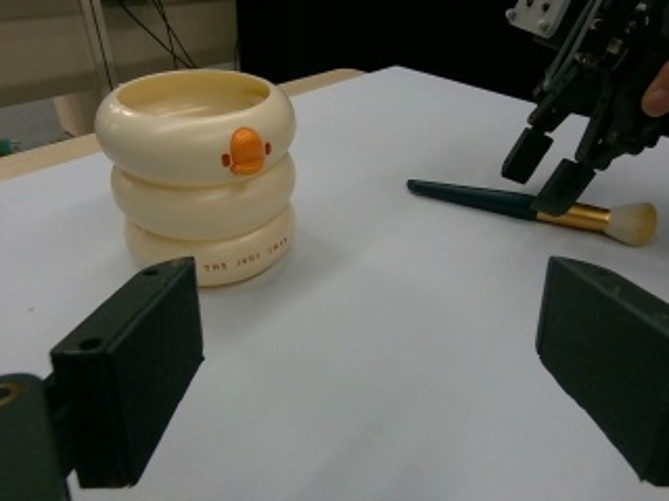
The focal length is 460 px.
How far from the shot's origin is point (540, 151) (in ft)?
1.122

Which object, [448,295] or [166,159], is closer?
[166,159]

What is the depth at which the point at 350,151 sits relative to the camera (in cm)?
42.3

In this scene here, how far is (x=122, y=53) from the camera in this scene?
4.747ft

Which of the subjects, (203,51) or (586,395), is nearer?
(586,395)

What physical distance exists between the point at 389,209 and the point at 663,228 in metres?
0.210

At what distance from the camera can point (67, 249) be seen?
0.286m

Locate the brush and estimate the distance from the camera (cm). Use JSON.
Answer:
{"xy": [521, 205], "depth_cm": 33.6}

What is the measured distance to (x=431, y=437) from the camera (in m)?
0.196

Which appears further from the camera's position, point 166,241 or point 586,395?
point 166,241

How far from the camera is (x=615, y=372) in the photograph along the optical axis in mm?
78

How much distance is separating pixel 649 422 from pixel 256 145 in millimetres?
186

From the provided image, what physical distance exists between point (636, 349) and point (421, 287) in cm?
20.2

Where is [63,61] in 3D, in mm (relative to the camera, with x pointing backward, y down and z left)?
(-1386, -582, 832)

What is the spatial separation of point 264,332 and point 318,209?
0.415 ft

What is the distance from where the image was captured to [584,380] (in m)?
0.086

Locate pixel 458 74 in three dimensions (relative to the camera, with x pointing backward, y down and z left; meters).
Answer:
(-1.028, -0.401, -0.283)

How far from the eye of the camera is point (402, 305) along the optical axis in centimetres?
26.1
